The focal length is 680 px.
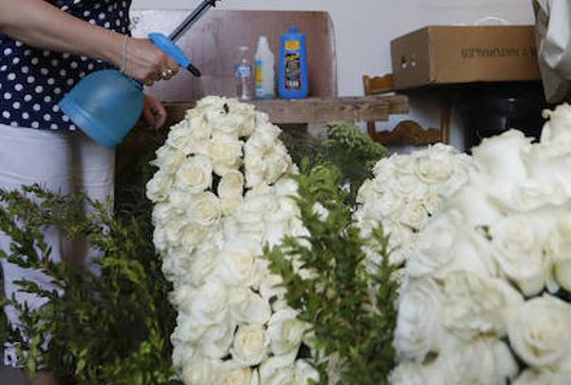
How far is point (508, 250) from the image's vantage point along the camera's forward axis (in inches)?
14.2

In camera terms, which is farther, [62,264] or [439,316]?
[62,264]

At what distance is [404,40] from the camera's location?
8.14 feet

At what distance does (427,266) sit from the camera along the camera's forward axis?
0.38 metres

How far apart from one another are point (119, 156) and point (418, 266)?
4.41ft

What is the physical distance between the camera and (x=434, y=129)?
8.82 feet

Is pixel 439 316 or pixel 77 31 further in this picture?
pixel 77 31

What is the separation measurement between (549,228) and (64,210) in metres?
0.56

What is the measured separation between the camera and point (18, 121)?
4.09ft

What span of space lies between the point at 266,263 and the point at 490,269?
22cm

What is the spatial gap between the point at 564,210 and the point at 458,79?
1.97 m

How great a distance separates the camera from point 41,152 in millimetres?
1276

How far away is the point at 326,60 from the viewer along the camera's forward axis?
2383 mm

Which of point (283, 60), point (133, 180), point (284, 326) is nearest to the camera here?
point (284, 326)

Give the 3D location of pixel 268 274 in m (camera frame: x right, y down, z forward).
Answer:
(-0.01, 0.06, 0.54)

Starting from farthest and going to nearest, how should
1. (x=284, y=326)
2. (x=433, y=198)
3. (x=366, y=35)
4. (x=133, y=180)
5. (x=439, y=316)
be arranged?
(x=366, y=35), (x=133, y=180), (x=433, y=198), (x=284, y=326), (x=439, y=316)

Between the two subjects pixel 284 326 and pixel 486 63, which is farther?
pixel 486 63

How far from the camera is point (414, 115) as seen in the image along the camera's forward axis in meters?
2.74

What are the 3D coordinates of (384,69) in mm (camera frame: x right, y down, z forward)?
(416, -512, 2747)

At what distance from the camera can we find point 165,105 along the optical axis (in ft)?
5.46

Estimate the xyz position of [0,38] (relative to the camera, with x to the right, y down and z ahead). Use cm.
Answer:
(-50, -28, 126)

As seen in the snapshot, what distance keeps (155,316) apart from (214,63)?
1.81m

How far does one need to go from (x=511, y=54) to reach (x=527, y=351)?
2.09 metres
